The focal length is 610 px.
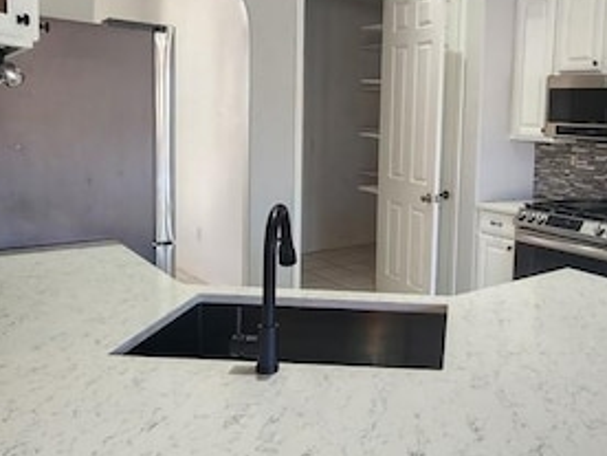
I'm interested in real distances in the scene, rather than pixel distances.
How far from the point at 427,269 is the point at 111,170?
1.93 metres

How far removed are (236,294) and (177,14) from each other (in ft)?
15.2

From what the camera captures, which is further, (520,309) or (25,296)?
(25,296)

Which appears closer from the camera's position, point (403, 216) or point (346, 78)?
point (403, 216)

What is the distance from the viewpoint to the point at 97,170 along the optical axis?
2779mm

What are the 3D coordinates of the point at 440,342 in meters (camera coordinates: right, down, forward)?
(0.38, 0.30, 1.63)

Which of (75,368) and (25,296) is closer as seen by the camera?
(75,368)

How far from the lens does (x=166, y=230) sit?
9.97 ft

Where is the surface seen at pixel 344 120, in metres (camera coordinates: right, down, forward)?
(0.48, -1.19, 6.66)

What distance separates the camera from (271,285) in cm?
130

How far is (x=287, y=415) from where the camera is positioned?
1.15 m

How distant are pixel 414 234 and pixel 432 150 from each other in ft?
1.96

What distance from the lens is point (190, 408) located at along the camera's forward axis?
1.20 meters

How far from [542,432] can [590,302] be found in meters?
0.78

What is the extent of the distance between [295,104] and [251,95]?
289 millimetres

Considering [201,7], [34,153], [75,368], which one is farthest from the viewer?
[201,7]

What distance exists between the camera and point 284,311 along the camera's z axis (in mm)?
1821

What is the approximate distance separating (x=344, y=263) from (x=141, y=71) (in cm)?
354

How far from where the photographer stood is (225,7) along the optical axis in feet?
16.1

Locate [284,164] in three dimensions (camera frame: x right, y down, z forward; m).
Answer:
(-0.08, -0.42, 4.00)

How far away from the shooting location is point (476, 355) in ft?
4.42

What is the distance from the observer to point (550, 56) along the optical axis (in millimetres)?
3495

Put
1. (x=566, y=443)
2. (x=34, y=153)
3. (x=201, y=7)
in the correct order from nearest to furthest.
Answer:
(x=566, y=443) < (x=34, y=153) < (x=201, y=7)
